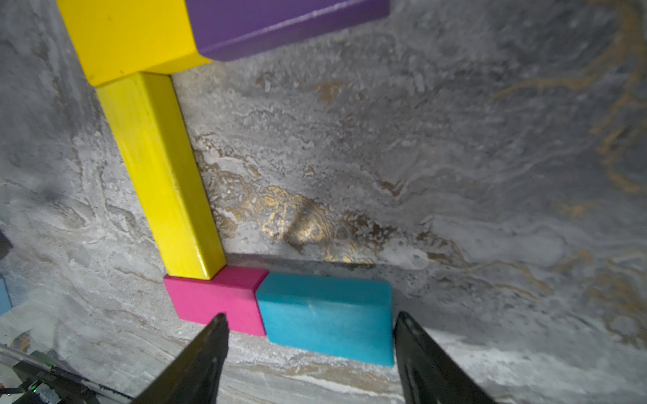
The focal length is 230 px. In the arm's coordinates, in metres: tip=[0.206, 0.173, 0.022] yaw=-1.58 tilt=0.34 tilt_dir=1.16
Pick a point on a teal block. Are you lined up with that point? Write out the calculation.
Teal block: at (326, 311)
Going straight down, the gripper lands at: (317, 321)
Gap right in the image ≈ 0.004 m
Gap up in the image ≈ 0.006 m
Image right, in the arm's axes = (cos(yaw), sin(yaw)) = (cos(-1.58), sin(-1.58)) = (-0.009, -1.000)
Image up, in the arm's axes = (-sin(yaw), cos(yaw)) = (1.000, -0.009)
Move = gap right * image right + gap up * image up = 0.004 * (-0.009, -1.000) + 0.006 * (1.000, -0.009) = (0.006, -0.004) m
Target = tip + move = (0.206, 0.173) + (0.006, -0.004) = (0.212, 0.169) m
Distance to move = sqrt(0.006^2 + (-0.004)^2) = 0.007 m
Lined up (within 0.02 m)? 0.007 < 0.02, so yes
